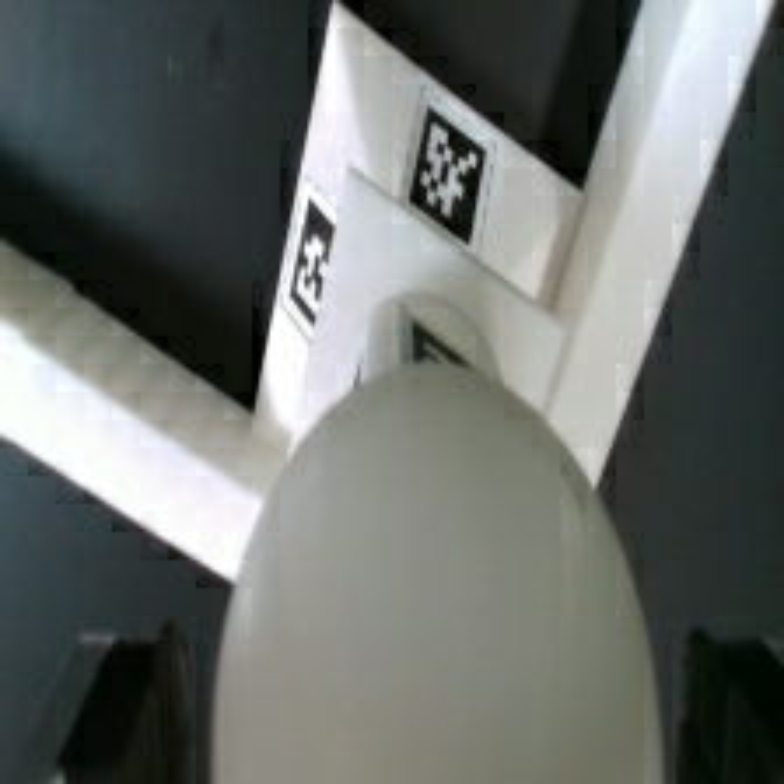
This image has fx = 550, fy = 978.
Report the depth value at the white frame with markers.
approximately 16.9 centimetres
